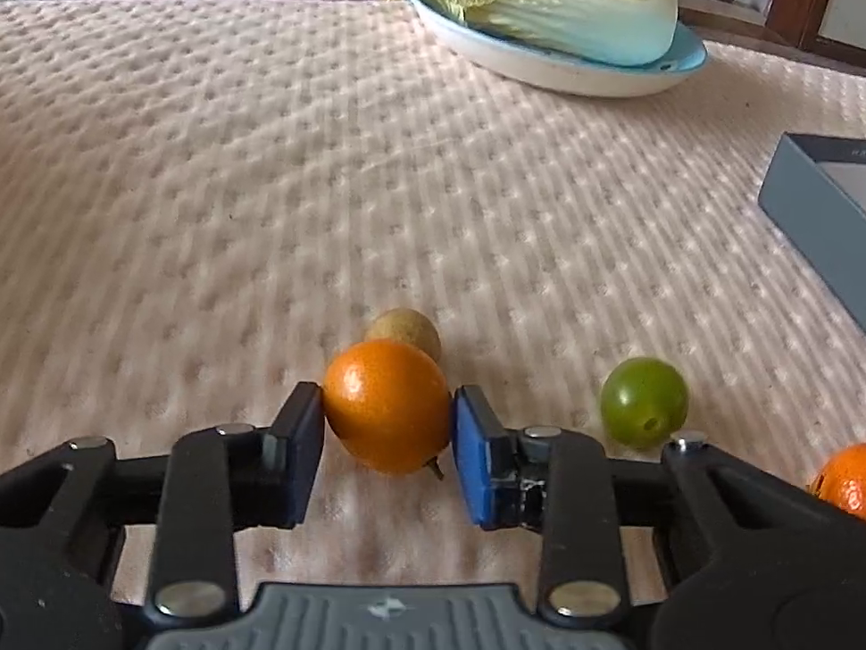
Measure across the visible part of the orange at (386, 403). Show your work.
Physical size ~ 3.1 cm
Opposite edges: (386, 338), (386, 474)
Size in pixels = 474 - 338 = 136 px
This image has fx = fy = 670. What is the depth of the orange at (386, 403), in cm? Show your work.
Distance from the camera = focal length * physical size / size in pixels = 670 * 3.1 / 136 = 15.3 cm
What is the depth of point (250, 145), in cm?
29.2
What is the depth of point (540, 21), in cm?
38.9
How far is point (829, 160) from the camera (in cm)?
29.8
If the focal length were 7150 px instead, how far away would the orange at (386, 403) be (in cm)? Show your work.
Distance from the camera = focal length * physical size / size in pixels = 7150 * 3.1 / 136 = 163.0 cm
